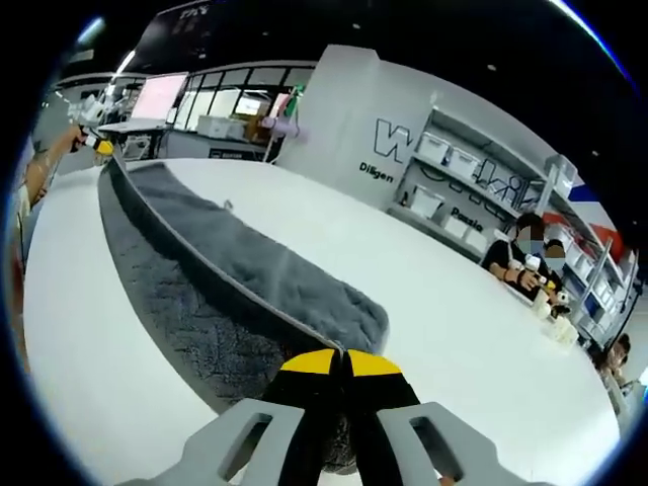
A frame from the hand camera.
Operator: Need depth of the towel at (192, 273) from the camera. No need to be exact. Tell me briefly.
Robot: Somewhere near 18 cm.
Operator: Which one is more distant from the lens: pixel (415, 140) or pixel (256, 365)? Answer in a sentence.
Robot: Pixel (415, 140) lies farther out.
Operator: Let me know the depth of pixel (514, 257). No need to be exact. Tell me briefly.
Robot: Looks like 100 cm.
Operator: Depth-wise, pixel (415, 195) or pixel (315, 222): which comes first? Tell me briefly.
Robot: Pixel (315, 222).
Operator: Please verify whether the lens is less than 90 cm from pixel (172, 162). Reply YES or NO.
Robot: YES
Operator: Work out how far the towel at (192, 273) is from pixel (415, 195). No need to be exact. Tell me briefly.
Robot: Around 222 cm, point to point.
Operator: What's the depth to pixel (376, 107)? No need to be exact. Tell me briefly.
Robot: Approximately 227 cm.
